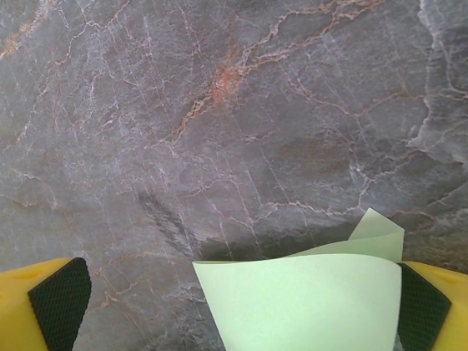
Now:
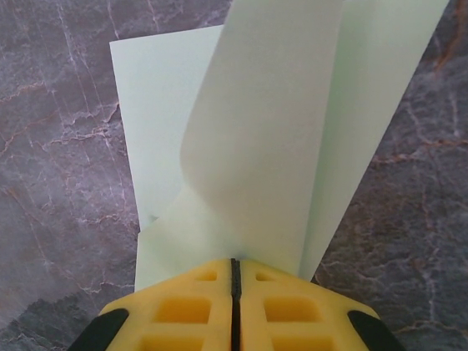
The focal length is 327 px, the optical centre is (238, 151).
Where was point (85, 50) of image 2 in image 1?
[200, 245]
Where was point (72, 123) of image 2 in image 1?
[187, 288]
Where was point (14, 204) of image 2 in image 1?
[134, 328]
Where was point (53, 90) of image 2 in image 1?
[173, 262]
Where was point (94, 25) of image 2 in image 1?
[208, 232]
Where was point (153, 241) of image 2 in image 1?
out of view
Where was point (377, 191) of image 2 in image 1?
out of view
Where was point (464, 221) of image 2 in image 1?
out of view
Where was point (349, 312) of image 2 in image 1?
on the gripper
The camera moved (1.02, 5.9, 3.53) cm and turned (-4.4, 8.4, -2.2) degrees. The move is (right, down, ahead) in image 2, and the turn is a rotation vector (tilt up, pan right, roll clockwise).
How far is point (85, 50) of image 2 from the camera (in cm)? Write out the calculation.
Same point in image 1: (200, 245)
Lens distortion: small
With the camera's turn undone = (200, 245) rotated by (4.4, -8.4, 2.2) degrees = (148, 218)
Shift in y = 218 − 50 = 168 px
Pixels from centre = 218 − 151 = 67 px
Depth = (focal length × move down − pixels from centre × move ahead) ÷ shift = (327 × 5.9 − 67 × 3.53) ÷ 168 = (1929.3 − 236.51) ÷ 168 = 1692.79 ÷ 168 = 10.1 cm
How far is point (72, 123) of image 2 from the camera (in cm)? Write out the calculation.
Same point in image 1: (187, 288)
Lens distortion: small
With the camera's turn undone = (187, 288) rotated by (4.4, -8.4, 2.2) degrees = (134, 261)
Shift in y = 261 − 123 = 138 px
Pixels from centre = 261 − 151 = 110 px
Depth = (focal length × move down − pixels from centre × move ahead) ÷ shift = (327 × 5.9 − 110 × 3.53) ÷ 138 = (1929.3 − 388.3) ÷ 138 = 1541 ÷ 138 = 11.2 cm
